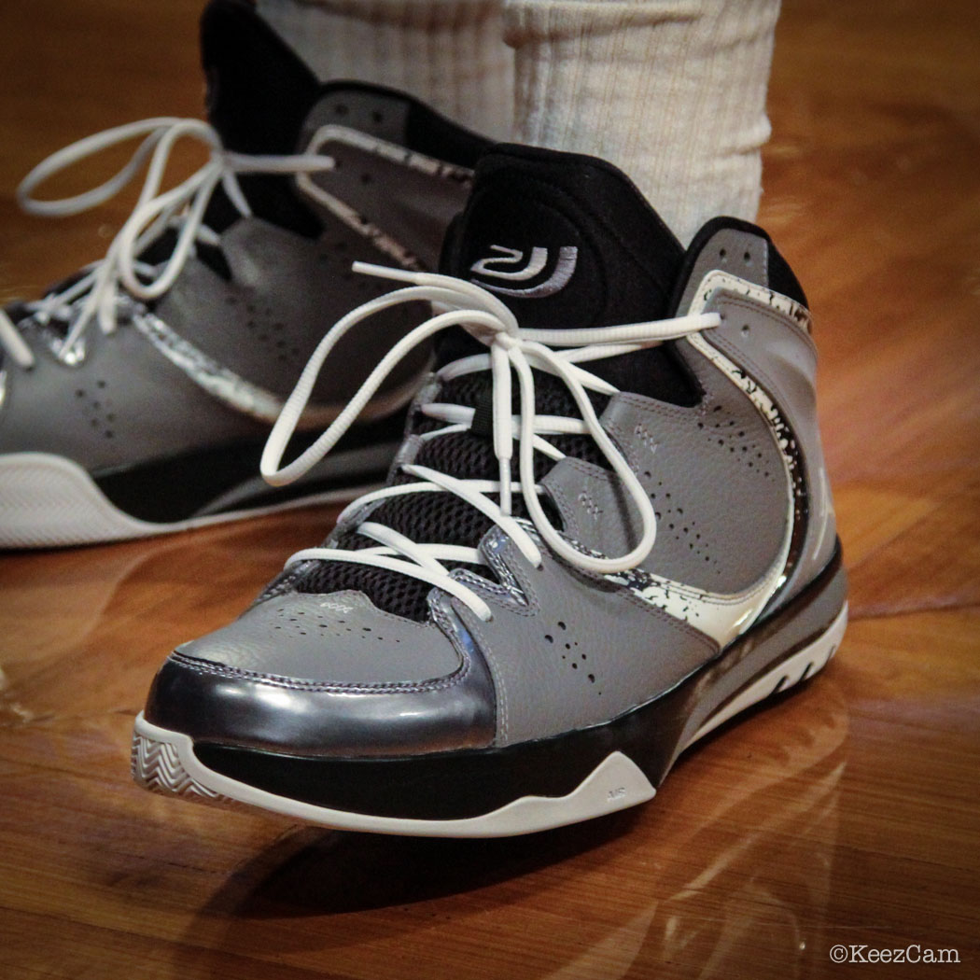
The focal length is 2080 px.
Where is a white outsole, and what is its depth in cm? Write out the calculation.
Pixel: (518, 816)
Endpoints: (136, 781), (832, 653)
Size in pixels = √((832 − 136)² + (781 − 653)²) = 708 px
Physical size ≈ 22.5 cm
Depth = focal length × physical size / size in pixels = 2080 × 22.5 / 708 = 66.1 cm
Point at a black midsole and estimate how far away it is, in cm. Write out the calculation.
Pixel: (542, 756)
Endpoints: (214, 770), (836, 613)
Size in pixels = √((836 − 214)² + (770 − 613)²) = 642 px
Physical size ≈ 20.5 cm
Depth = focal length × physical size / size in pixels = 2080 × 20.5 / 642 = 66.4 cm
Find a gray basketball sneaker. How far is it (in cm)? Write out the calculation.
Pixel: (534, 534)
Endpoints: (304, 819), (775, 250)
Size in pixels = √((775 − 304)² + (819 − 250)²) = 739 px
Physical size ≈ 24.9 cm
Depth = focal length × physical size / size in pixels = 2080 × 24.9 / 739 = 70.1 cm
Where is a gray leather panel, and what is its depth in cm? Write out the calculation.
Pixel: (777, 375)
Endpoints: (726, 229), (823, 567)
Size in pixels = √((823 − 726)² + (567 − 229)²) = 352 px
Physical size ≈ 12.6 cm
Depth = focal length × physical size / size in pixels = 2080 × 12.6 / 352 = 74.5 cm
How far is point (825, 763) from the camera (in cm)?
74.6
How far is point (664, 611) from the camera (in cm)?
71.0
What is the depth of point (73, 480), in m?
0.934
